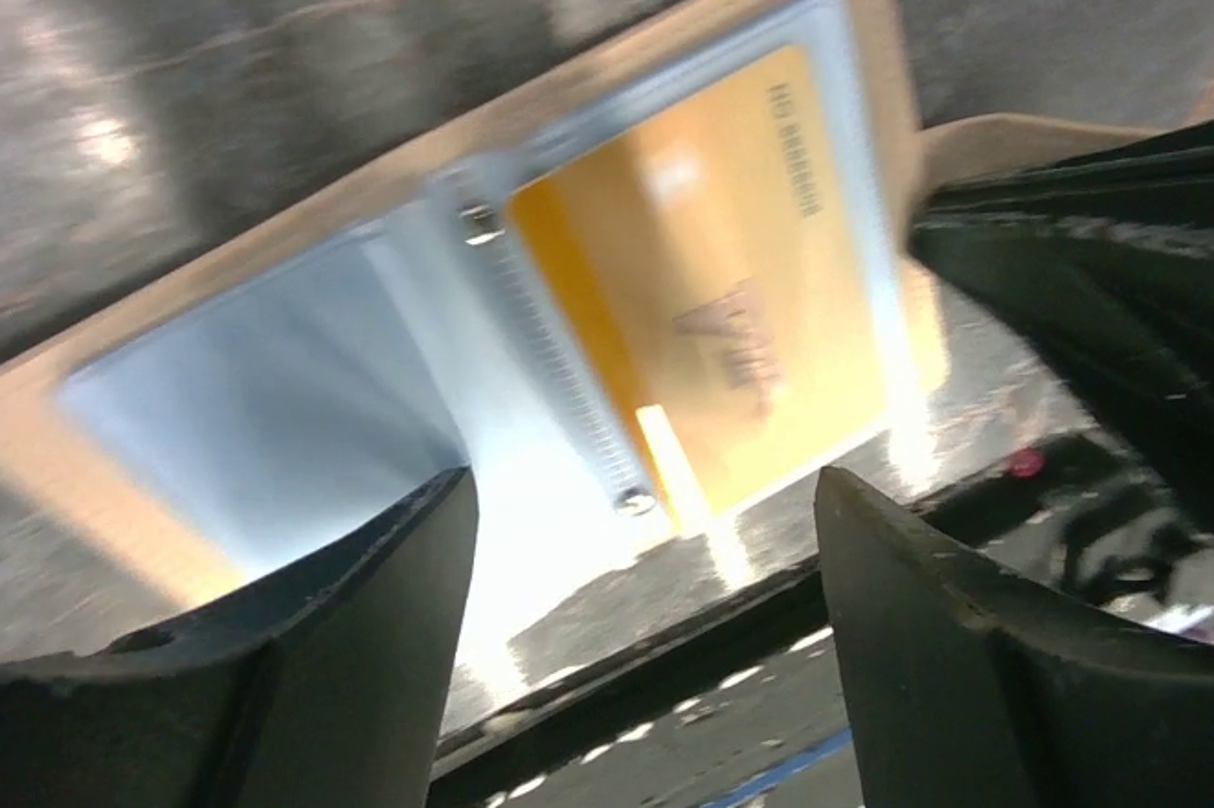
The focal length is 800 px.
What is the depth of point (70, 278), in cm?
11.4
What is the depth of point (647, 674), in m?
0.228
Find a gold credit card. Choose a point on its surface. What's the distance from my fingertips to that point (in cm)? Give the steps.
Where the fingertips would meet: pixel (644, 489), depth ≈ 14.9 cm
Gold credit card: pixel (689, 239), depth ≈ 14.4 cm
Ahead = object depth − fingertip depth = 14.4 − 14.9 = -0.5 cm
Right of the fingertips ≈ 0.8 cm
Down from the fingertips ≈ -4.6 cm
Straight-line distance = √(ahead² + right² + down²) = √((-0.5)² + 0.8² + (-4.6)²) = 4.7 cm
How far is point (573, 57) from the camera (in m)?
0.123
